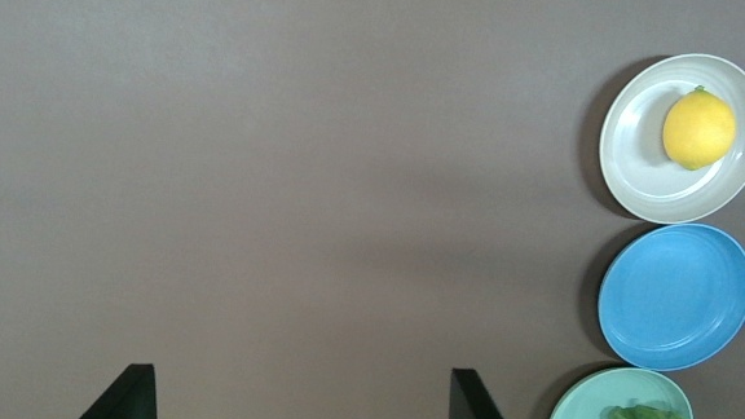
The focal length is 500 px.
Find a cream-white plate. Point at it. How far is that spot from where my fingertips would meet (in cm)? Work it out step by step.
Where the fingertips would meet: pixel (303, 392), depth: about 16.4 cm
Cream-white plate: pixel (648, 184), depth: about 60.3 cm
Forward = object depth - fingertip depth = 60.3 - 16.4 = 43.9 cm
Right of the fingertips: about 39.0 cm
Down from the fingertips: about -8.5 cm
Distance = sqrt(forward^2 + right^2 + down^2) = sqrt(43.9^2 + 39.0^2 + (-8.5)^2) = 59.3 cm
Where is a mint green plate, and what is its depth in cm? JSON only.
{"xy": [580, 417], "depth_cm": 66.9}
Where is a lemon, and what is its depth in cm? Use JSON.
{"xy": [700, 126], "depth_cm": 53.6}
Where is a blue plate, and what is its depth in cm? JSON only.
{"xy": [671, 300], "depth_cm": 64.0}
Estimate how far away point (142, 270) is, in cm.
60.8
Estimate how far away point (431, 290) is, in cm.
63.0
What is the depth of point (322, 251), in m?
0.612
